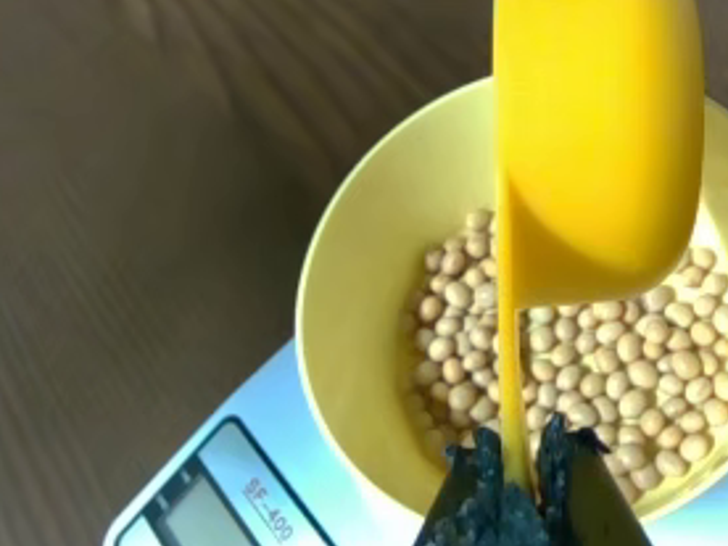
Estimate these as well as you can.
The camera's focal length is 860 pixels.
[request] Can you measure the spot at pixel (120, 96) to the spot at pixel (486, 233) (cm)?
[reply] 23.0 cm.
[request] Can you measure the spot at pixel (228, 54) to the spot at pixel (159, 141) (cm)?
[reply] 5.0 cm.
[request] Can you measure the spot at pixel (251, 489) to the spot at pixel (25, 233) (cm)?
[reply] 18.3 cm.
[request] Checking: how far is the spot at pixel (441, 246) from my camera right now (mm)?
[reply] 243 mm.
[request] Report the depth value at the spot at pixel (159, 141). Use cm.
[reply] 38.6 cm.
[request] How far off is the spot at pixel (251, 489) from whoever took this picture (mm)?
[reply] 268 mm.
